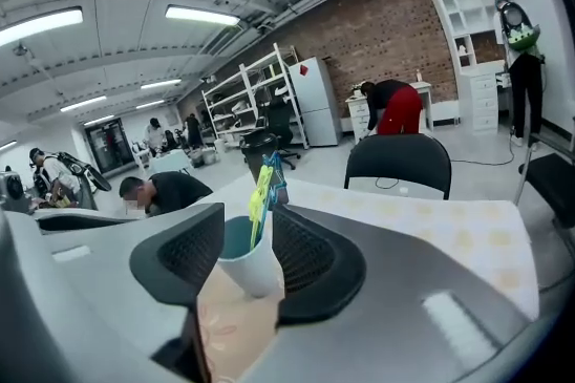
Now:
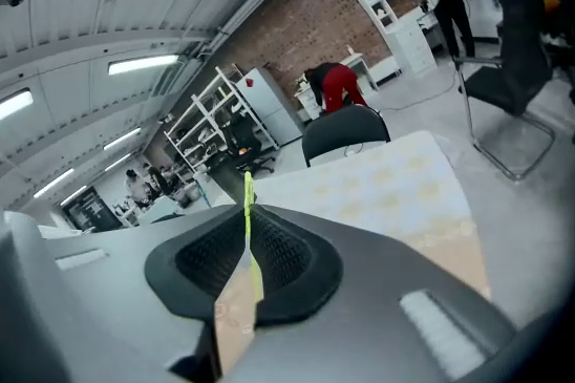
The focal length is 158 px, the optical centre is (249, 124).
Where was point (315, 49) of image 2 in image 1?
[382, 61]
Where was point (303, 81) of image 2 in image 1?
[359, 89]
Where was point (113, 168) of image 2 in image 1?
[145, 108]
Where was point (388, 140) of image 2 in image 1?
[447, 192]
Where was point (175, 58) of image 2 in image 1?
[236, 21]
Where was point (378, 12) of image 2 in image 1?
[459, 47]
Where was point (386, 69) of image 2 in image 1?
[446, 112]
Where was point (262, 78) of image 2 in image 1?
[318, 70]
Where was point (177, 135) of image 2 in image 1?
[213, 98]
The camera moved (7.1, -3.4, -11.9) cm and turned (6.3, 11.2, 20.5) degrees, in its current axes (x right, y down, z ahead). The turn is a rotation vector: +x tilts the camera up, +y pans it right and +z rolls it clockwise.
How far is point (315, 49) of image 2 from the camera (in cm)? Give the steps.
Match in image 1: (382, 61)
Lens distortion: too large to triangulate
Estimated depth ≈ 255.5 cm
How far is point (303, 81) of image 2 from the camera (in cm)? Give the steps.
Match in image 1: (359, 89)
Lens distortion: too large to triangulate
Estimated depth ≈ 279.1 cm
